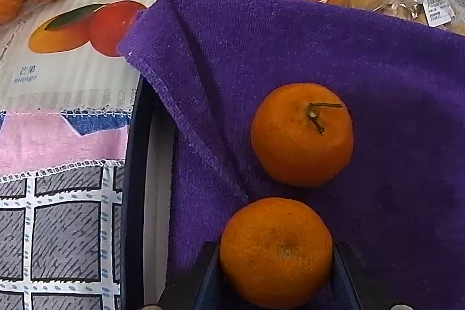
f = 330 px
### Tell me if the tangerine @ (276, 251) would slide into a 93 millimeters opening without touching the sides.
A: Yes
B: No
A

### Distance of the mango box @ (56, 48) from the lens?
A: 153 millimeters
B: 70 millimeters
A

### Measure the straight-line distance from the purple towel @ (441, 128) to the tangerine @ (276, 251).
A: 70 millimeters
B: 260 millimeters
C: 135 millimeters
C

